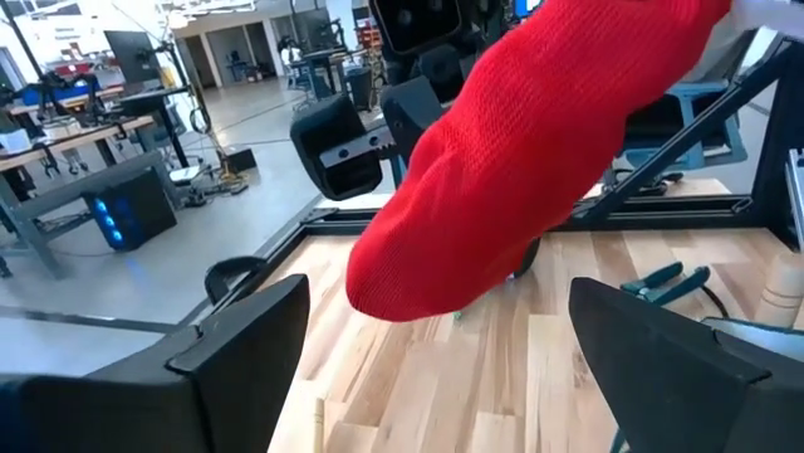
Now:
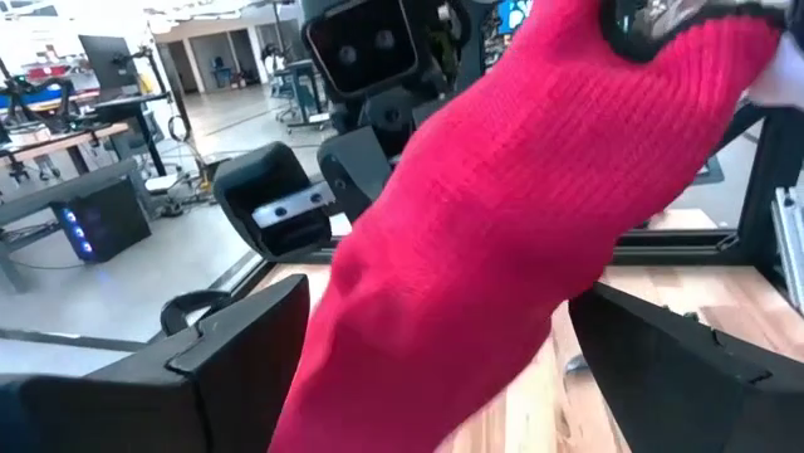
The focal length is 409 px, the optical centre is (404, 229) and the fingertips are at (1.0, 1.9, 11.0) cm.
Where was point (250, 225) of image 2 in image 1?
[318, 165]
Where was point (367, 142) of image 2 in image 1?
[423, 88]
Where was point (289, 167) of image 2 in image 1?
[350, 116]
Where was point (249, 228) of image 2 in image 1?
[317, 167]
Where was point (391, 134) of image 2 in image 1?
[439, 84]
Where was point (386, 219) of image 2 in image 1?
[456, 116]
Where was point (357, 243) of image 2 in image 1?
[435, 132]
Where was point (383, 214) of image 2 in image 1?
[454, 113]
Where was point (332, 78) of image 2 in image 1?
[390, 39]
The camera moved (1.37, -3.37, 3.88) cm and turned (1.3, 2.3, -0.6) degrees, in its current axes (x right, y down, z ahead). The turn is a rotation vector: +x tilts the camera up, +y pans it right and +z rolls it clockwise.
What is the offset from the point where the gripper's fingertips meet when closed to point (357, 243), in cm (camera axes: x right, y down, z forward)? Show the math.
In image 1: (435, 132)
Lens distortion: small
Without the rotation = (435, 132) rotated by (-1.3, -2.3, 0.6) degrees = (419, 142)
Shift in y = 142 - 243 = -101 px
Pixels from centre = 142 - 229 = -87 px
Depth = (focal length · move down - pixels from centre · move ahead) / shift = (409 · (-3.37) - (-87) · 3.88) / (-101) = (-1378.33 - (-337.56)) / (-101) = -1040.77 / (-101) = 10.3 cm
Right of the camera = (x - centre x) · depth / focal length = (357 - 404) · 10.3 / 409 = -1.2 cm
Down from the camera = (y - centre y) · depth / focal length = (243 - 229) · 10.3 / 409 = 0.4 cm
From the fingertips = (right, down, depth) - fingertips = (-1.2, 0.4, 10.3) - (1.0, 1.9, 11.0) = (-2.2, -1.5, -0.7) cm
If I closed now, would that point be between the fingertips? maybe
